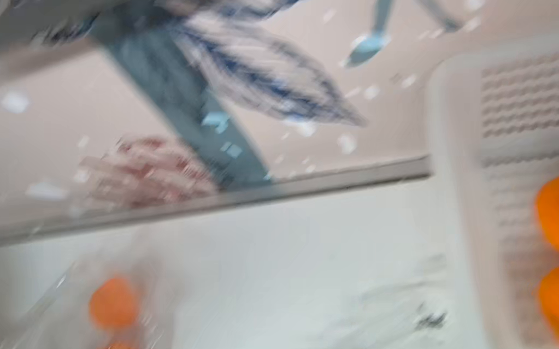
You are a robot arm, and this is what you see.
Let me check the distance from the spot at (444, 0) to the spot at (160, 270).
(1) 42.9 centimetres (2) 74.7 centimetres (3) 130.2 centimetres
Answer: 1
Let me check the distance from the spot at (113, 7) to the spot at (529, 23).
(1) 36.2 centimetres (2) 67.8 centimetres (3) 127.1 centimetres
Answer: 1
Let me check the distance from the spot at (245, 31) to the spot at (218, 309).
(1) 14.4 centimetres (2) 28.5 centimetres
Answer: 2
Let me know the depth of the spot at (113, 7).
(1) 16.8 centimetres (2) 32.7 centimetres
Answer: 2
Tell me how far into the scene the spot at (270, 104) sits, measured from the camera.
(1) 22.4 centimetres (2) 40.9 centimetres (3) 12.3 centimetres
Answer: 2
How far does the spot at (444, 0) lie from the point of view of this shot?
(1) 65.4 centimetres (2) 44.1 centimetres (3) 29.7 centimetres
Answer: 3
